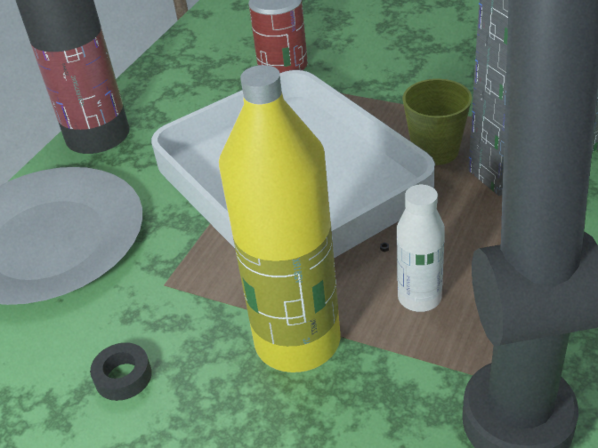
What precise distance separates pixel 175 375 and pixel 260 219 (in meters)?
0.231

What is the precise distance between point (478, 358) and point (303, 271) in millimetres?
209

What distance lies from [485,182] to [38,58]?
564 millimetres

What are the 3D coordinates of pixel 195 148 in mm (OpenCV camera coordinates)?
(-136, -100, 1086)

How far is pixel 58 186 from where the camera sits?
1.040 m

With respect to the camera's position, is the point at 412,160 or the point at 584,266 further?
the point at 412,160

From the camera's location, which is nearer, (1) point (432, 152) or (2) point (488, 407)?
(2) point (488, 407)

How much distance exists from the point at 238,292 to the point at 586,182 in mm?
441

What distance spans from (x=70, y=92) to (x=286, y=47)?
1.004ft

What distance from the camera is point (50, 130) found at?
8.603ft

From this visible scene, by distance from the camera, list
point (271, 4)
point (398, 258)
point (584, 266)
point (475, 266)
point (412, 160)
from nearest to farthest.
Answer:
point (584, 266) → point (475, 266) → point (398, 258) → point (412, 160) → point (271, 4)

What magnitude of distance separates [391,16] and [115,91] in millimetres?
471

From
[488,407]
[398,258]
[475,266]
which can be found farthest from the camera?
[398,258]

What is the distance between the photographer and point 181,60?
125.9 centimetres

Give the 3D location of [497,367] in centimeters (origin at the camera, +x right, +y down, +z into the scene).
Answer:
(16.2, 11.7, 67.0)

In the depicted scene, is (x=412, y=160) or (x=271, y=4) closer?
(x=412, y=160)

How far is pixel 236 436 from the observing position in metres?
0.760

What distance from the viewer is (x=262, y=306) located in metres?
0.751

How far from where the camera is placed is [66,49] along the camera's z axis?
3.274 ft

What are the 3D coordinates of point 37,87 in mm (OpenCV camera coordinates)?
(-884, -462, 2816)

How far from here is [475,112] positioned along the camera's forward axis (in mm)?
942

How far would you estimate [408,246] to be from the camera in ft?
2.598

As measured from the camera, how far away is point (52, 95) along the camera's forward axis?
105.4 centimetres
